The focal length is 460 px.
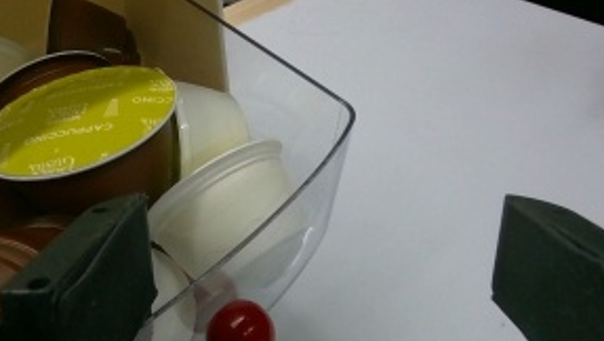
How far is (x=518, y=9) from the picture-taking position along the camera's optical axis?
517mm

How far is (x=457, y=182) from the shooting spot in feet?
1.079

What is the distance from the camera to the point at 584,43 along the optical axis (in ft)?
1.531

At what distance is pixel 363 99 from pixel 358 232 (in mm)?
145

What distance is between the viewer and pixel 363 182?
0.329 metres

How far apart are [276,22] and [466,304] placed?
1.186 feet

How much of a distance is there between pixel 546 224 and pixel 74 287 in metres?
0.079

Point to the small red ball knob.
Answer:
[238,335]

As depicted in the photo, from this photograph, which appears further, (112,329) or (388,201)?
(388,201)

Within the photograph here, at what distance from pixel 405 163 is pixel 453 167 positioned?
0.115 ft

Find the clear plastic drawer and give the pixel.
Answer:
(320, 161)

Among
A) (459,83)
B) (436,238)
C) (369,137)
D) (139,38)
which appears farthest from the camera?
(459,83)

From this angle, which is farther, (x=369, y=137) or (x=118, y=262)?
(x=369, y=137)

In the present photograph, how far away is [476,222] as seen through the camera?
0.303 meters

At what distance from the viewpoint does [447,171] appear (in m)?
0.337

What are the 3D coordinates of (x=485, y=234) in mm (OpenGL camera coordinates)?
(118, -42, -296)

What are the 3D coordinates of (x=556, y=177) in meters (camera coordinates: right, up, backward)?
(0.184, -0.006, -0.334)

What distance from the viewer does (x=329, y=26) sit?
19.46 inches

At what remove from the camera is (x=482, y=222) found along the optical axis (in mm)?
303
